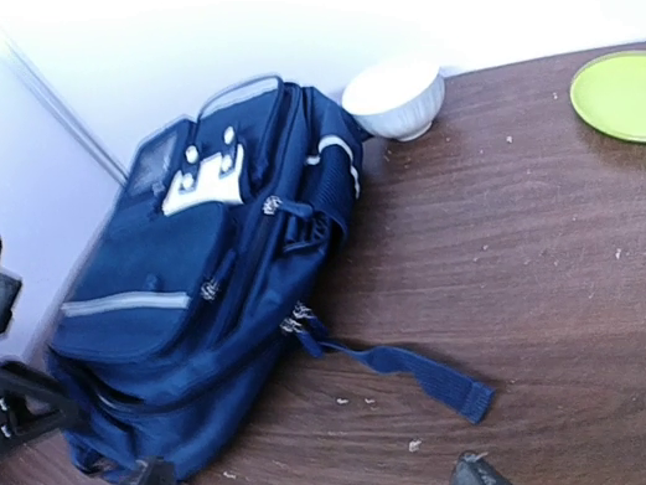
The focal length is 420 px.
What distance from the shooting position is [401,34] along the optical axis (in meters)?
0.513

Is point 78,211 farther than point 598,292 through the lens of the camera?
Yes

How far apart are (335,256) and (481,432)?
0.215m

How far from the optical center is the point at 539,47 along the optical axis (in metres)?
0.462

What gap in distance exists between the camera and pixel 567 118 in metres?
0.362

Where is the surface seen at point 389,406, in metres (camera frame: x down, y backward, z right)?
(0.112, -0.272, 0.047)

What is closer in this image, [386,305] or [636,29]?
[386,305]

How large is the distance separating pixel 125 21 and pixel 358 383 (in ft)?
2.177

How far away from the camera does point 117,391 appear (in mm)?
299

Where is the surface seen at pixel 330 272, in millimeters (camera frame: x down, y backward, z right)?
(27, -389, 7)

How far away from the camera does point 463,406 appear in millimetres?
243

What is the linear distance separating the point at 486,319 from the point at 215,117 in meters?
0.362

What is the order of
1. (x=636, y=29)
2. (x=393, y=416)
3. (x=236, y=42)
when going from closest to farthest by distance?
(x=393, y=416) → (x=636, y=29) → (x=236, y=42)

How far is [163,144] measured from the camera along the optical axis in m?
0.519

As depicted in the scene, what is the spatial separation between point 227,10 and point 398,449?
0.591 m

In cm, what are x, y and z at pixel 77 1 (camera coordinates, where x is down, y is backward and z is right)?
(-42.8, -56.7, -42.4)

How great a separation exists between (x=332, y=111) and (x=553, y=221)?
9.33 inches

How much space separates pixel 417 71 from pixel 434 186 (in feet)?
0.468

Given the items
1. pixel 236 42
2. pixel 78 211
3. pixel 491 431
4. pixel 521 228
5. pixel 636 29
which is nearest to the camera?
pixel 491 431

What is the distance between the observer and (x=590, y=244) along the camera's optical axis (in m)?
0.269

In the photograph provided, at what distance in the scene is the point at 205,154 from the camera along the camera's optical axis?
1.419 feet

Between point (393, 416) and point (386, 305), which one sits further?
point (386, 305)

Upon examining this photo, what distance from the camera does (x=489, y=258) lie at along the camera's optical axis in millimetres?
311
